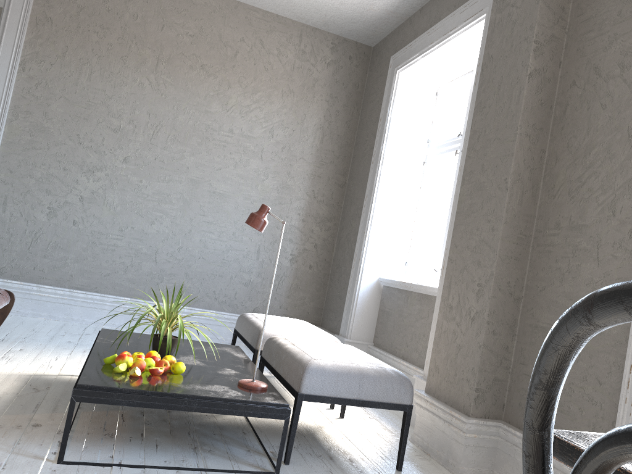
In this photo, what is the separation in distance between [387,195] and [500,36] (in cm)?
202

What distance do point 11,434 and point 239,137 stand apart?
3642mm

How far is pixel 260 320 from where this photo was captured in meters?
3.69

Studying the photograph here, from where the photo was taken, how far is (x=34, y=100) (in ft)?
15.6

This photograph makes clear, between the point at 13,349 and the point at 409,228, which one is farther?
the point at 409,228

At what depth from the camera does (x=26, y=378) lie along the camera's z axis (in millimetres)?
2973

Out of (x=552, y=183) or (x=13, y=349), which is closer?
(x=552, y=183)

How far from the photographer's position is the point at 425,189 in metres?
5.00

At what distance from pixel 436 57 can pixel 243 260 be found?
2590mm

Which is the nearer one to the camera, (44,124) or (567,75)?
(567,75)

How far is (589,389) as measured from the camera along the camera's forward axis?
91.3 inches

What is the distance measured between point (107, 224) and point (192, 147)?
1050 mm

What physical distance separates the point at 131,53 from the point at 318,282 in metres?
2.82

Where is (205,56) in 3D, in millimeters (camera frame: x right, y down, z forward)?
(-1290, -1733, 5249)

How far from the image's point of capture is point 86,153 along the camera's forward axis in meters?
4.90

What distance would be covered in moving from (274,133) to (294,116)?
27 cm

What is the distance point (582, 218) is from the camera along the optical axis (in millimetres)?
2547

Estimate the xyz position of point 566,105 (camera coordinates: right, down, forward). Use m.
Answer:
(1.16, -0.67, 2.80)

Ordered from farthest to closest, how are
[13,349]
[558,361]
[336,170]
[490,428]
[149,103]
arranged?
[336,170] → [149,103] → [13,349] → [490,428] → [558,361]

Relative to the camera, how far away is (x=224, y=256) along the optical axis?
209 inches

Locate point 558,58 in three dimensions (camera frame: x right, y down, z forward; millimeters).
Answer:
(1163, -945, 2900)

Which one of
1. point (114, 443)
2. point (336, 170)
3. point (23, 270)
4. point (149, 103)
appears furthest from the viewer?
point (336, 170)

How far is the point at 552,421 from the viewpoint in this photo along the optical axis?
0.44 m
